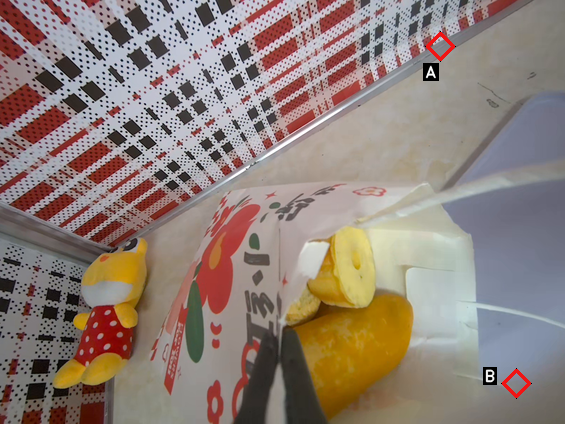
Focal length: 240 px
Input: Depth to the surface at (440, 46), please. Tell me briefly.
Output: Maybe 498 millimetres.
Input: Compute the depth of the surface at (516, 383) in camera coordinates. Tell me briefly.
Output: Close to 234 millimetres.
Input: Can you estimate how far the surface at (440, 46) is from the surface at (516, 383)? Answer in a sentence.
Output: The distance is about 559 millimetres.
